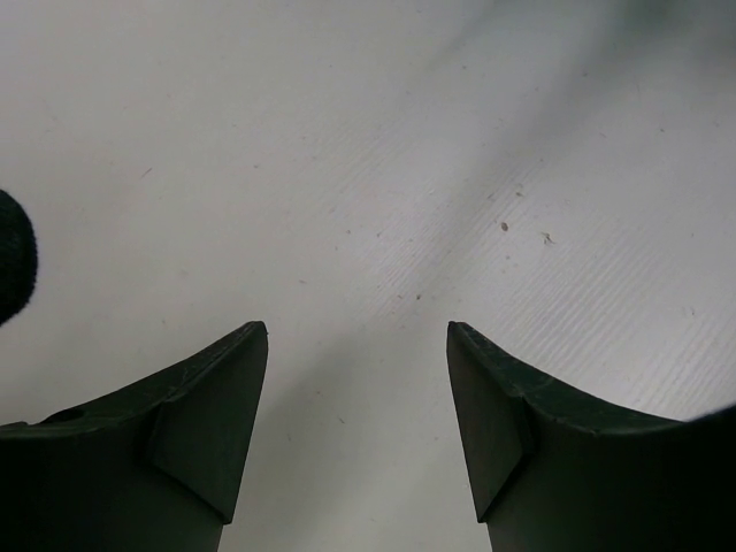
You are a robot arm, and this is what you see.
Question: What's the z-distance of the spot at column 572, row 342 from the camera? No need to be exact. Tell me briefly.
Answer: Roughly 257 millimetres.

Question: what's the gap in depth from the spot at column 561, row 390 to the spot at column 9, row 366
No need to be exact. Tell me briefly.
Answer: 203 millimetres farther.

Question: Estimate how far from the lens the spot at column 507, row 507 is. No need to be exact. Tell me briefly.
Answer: Depth: 86 millimetres.

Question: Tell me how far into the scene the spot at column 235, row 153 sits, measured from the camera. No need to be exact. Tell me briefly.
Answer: 321 millimetres.

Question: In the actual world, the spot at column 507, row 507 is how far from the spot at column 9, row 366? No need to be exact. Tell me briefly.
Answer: Just about 331 millimetres.

